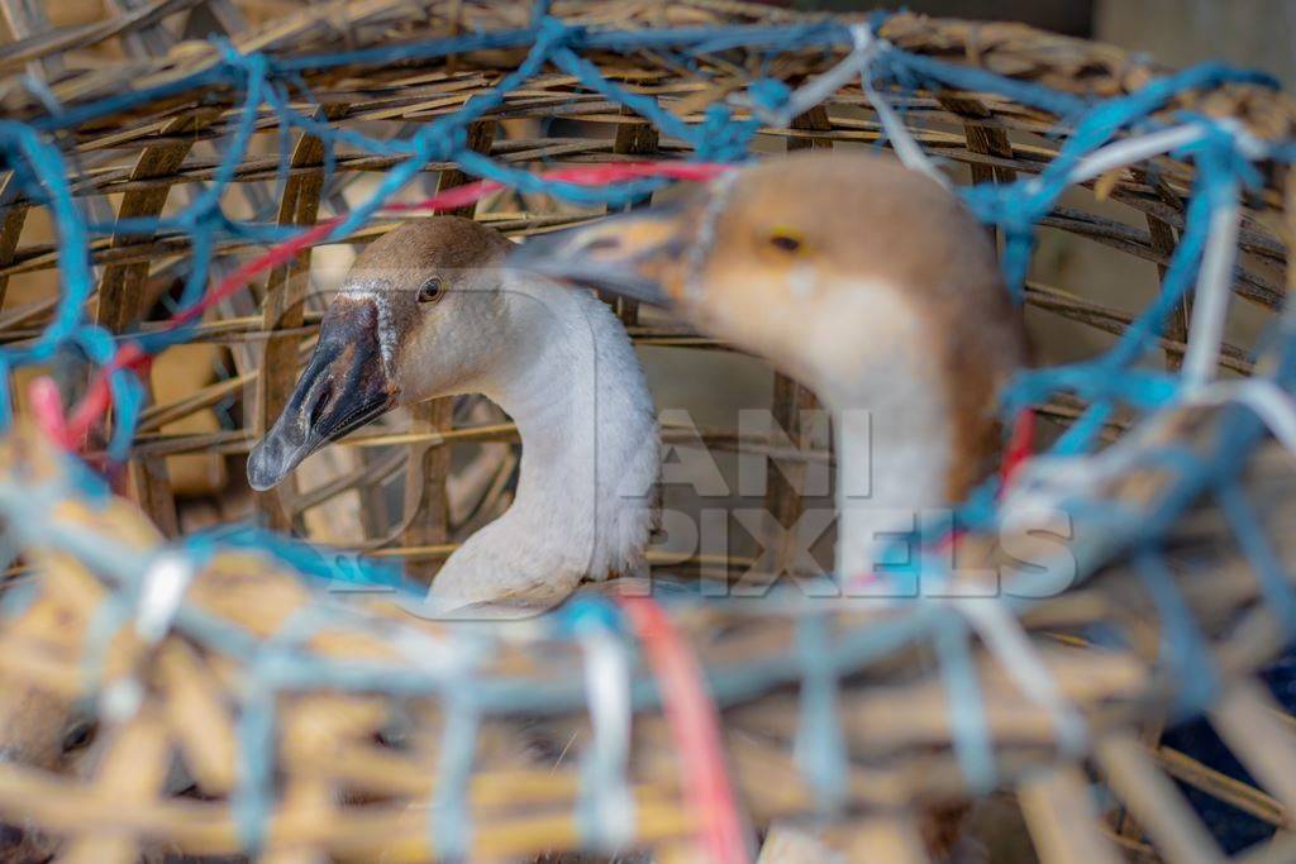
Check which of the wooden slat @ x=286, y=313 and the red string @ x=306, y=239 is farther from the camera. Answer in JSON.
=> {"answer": "wooden slat"}
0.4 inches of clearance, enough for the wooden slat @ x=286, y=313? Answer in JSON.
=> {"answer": false}
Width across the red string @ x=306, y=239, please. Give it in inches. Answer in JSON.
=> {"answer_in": 0.2}
